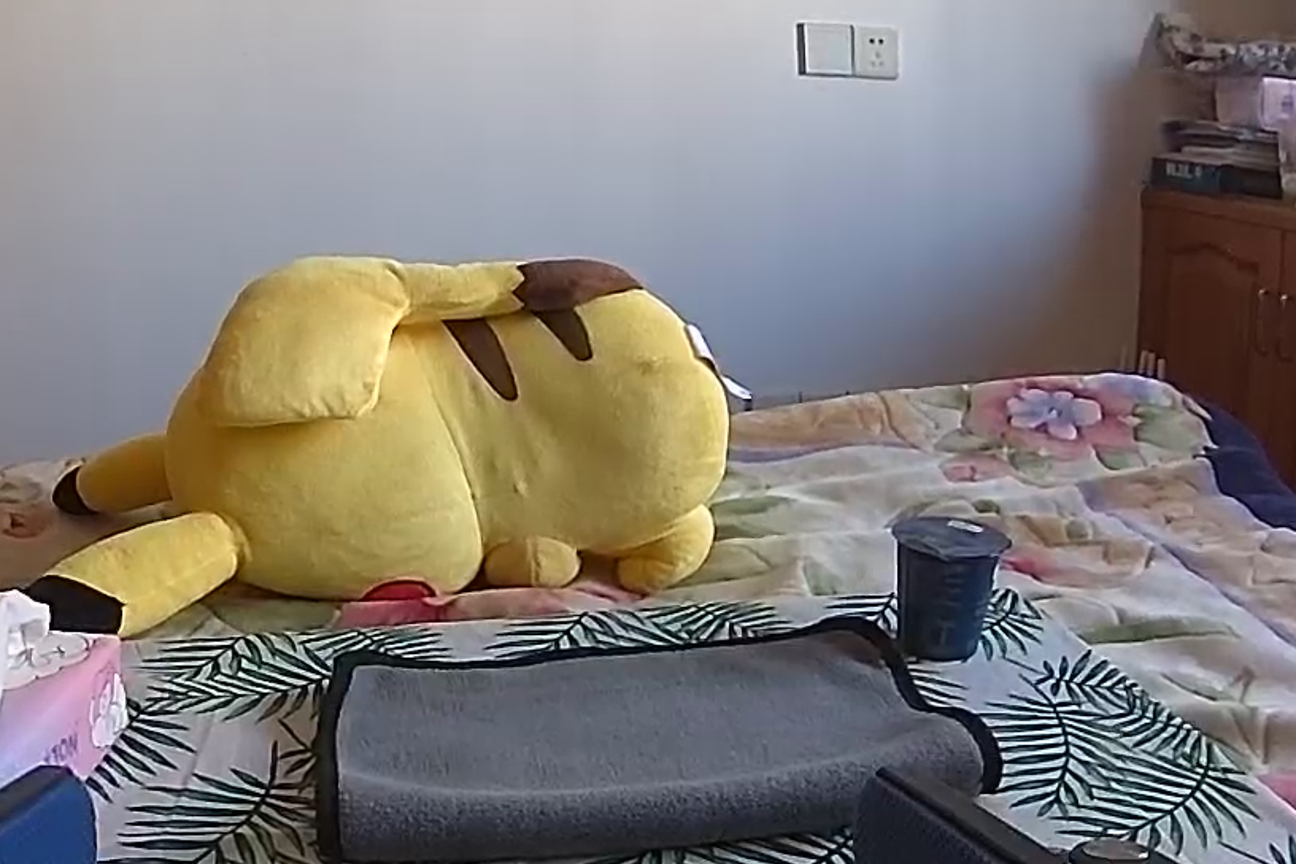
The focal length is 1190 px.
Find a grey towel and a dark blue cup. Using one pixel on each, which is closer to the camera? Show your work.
Grey towel: pixel (631, 745), depth ≈ 53.0 cm
Dark blue cup: pixel (945, 588), depth ≈ 61.0 cm
Depths: 53.0 < 61.0
Closer: grey towel
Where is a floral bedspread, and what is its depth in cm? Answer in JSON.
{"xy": [1185, 513], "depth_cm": 88.4}
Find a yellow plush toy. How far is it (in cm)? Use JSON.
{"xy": [456, 435], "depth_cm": 77.7}
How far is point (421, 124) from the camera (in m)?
1.71
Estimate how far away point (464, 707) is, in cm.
57.2
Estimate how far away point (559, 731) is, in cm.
54.6
